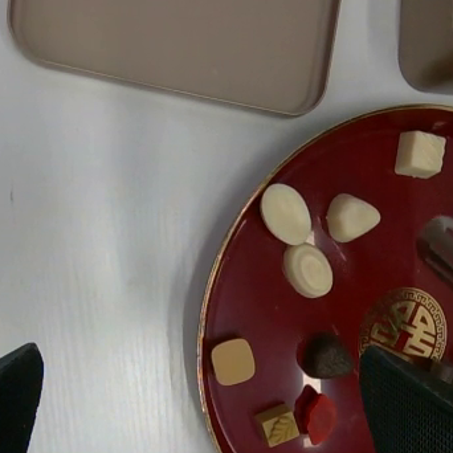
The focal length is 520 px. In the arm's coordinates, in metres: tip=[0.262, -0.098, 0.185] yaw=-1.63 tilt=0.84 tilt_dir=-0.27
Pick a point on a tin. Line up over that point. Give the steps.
Tin: pixel (423, 54)
Spot straight below the gripper: (137, 308)
Offset right in the image ~ 0.171 m
Offset up in the image ~ 0.155 m
Image right, in the arm's axes = (cos(yaw), sin(yaw)) = (cos(-1.63), sin(-1.63)) = (-0.059, -0.998)
Image up, in the arm's axes = (-sin(yaw), cos(yaw)) = (0.998, -0.059)
Move = offset right * image right + offset up * image up = 0.171 * (-0.059, -0.998) + 0.155 * (0.998, -0.059) = (0.145, -0.180) m
Target = tip + move = (0.262, -0.098) + (0.145, -0.180) = (0.407, -0.278) m
Distance to move = sqrt(0.145**2 + (-0.180)**2) = 0.231 m
Lined up to begin with (within 0.02 m)? 0.231 >= 0.02, so no
